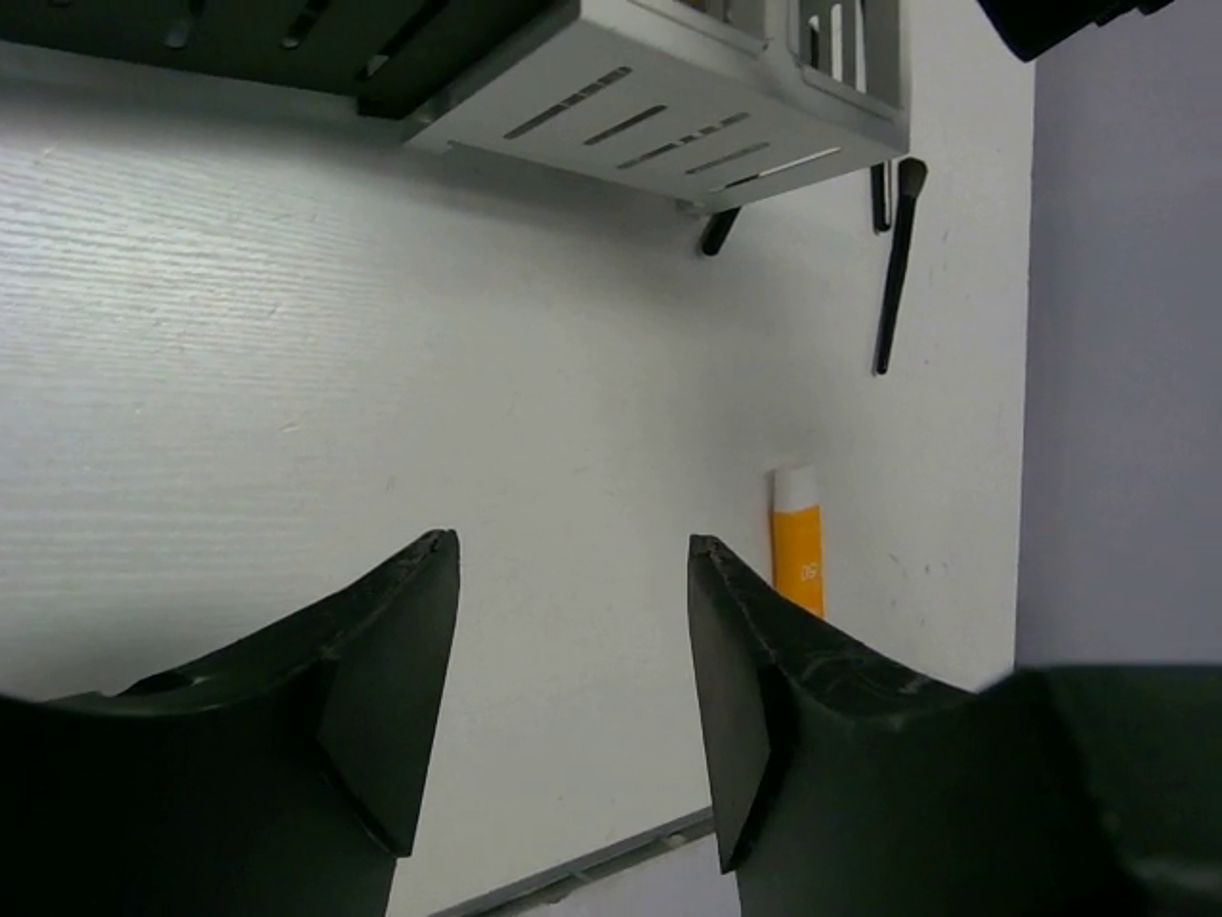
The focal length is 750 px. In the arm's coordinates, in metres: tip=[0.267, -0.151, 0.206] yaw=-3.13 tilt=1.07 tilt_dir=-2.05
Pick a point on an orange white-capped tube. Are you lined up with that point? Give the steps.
Orange white-capped tube: at (795, 486)
Spot straight below the gripper: (270, 509)
Offset right in the picture ≈ 0.323 m
Offset up in the picture ≈ 0.005 m
Picture right, in the arm's axes = (cos(yaw), sin(yaw)) = (cos(-3.13), sin(-3.13)) = (-1.000, -0.012)
Picture up, in the arm's axes = (-sin(yaw), cos(yaw)) = (0.012, -1.000)
Move = offset right · picture right + offset up · picture up = 0.323 · (-1.000, -0.012) + 0.005 · (0.012, -1.000) = (-0.323, -0.009) m
New position = tip + move = (0.267, -0.151) + (-0.323, -0.009) = (-0.056, -0.160) m
Length of the move = √((-0.323)² + (-0.009)²) = 0.323 m
Lined up (within 0.02 m)? 0.323 ≥ 0.02, so no
